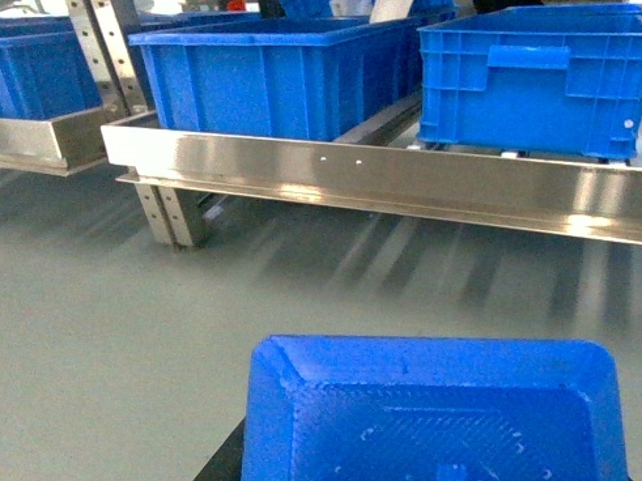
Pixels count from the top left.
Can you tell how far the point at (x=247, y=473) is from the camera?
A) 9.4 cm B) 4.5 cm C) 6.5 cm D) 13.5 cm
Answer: C
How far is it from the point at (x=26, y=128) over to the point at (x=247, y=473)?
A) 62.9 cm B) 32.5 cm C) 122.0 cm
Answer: C
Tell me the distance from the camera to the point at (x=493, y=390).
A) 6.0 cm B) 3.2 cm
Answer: A
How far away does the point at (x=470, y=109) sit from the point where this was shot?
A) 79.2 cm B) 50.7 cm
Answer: A
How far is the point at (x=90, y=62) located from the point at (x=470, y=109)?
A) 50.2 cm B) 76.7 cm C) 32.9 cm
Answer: B
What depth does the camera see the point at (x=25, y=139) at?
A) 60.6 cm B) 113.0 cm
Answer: B
